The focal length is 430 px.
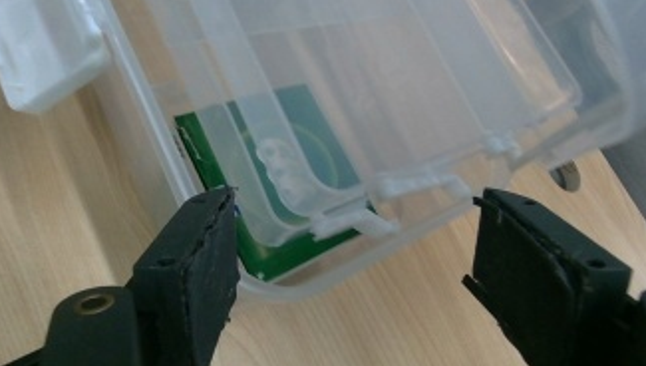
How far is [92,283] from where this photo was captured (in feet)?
0.73

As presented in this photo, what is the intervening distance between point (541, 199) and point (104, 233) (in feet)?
1.22

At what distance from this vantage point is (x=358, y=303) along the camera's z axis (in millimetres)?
285

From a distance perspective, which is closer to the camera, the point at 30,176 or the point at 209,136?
the point at 209,136

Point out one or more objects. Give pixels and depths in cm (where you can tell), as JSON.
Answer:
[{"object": "latch", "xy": [38, 36], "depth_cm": 19.3}, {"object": "green card", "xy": [277, 191]}]

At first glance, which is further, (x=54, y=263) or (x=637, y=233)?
(x=637, y=233)

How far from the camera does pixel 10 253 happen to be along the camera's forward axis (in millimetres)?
211

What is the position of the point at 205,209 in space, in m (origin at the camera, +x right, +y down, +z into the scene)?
(-0.024, 0.006, 0.089)

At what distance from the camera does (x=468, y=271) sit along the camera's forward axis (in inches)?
13.29

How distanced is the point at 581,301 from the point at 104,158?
9.88 inches

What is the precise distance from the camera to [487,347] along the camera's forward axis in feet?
1.04

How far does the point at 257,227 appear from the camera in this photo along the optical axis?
0.18m

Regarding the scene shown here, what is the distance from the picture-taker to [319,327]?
266 mm

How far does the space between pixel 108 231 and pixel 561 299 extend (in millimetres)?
228

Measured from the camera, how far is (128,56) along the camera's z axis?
172mm

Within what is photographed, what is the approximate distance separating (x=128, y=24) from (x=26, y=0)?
9.9 cm

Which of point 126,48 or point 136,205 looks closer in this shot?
point 126,48

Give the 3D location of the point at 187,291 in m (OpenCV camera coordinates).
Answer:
(-0.022, 0.017, 0.068)
